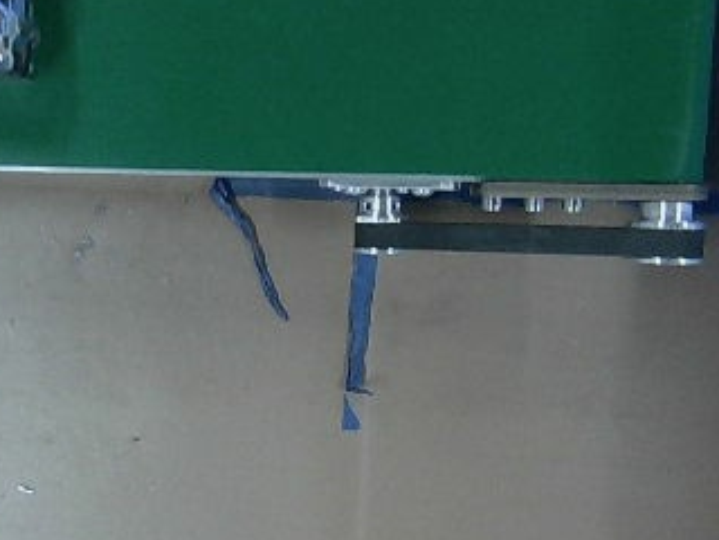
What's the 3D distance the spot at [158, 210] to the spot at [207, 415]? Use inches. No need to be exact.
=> 3 inches
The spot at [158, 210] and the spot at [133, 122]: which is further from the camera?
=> the spot at [158, 210]
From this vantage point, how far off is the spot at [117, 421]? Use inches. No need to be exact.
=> 17 inches
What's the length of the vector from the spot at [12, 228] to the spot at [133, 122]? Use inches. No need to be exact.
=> 4 inches
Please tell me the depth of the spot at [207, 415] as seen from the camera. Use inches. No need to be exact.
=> 17 inches
